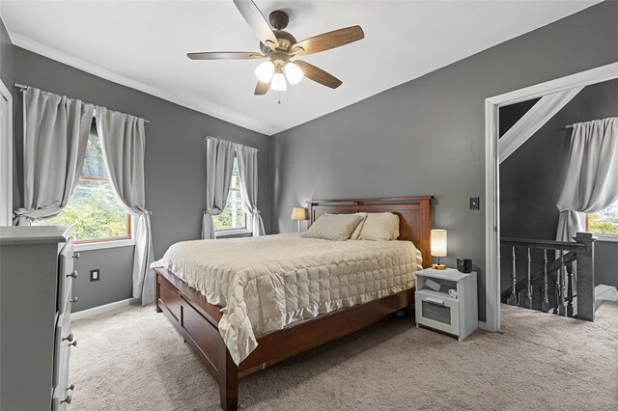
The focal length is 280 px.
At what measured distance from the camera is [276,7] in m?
2.23

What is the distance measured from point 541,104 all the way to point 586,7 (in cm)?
150

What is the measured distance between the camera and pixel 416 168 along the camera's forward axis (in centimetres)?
339

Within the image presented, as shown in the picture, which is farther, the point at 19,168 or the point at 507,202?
the point at 507,202

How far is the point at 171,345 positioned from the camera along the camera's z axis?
2.49 meters

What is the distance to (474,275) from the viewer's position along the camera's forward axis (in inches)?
109

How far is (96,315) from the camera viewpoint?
3.23m

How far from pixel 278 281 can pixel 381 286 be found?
1.20m

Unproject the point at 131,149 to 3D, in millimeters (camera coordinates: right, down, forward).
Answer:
(-2291, -731, 3590)

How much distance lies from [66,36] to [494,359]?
16.0ft

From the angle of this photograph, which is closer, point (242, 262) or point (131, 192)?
point (242, 262)

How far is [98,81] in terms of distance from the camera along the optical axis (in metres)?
3.39

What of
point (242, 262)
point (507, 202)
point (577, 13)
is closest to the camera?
point (242, 262)

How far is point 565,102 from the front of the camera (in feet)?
12.1

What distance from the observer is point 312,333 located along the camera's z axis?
2084 millimetres

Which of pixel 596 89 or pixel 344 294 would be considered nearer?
pixel 344 294

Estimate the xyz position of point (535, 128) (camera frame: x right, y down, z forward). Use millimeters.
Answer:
(3051, -1034, 3740)

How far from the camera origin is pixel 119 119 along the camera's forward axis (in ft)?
11.4

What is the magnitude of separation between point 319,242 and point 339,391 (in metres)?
1.50

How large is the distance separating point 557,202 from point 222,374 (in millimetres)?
5315

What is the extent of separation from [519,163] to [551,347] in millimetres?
3090

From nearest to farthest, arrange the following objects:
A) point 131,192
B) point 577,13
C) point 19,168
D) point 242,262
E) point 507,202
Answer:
point 242,262 < point 577,13 < point 19,168 < point 131,192 < point 507,202

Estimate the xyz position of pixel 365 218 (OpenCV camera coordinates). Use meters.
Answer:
(0.72, 0.17, 3.56)
